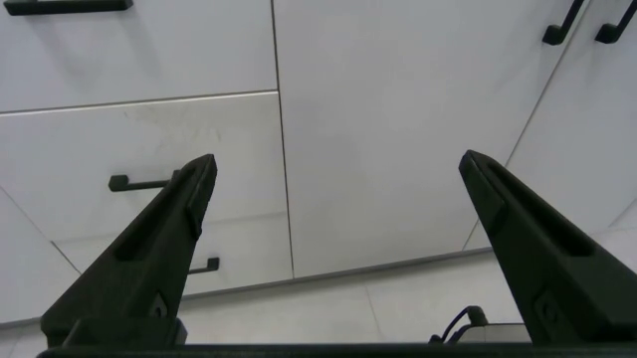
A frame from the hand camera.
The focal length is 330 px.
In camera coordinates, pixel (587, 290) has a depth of 7.0 cm.
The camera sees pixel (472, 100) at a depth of 46.8 cm.
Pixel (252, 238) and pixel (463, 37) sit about 43.6 cm from each other.
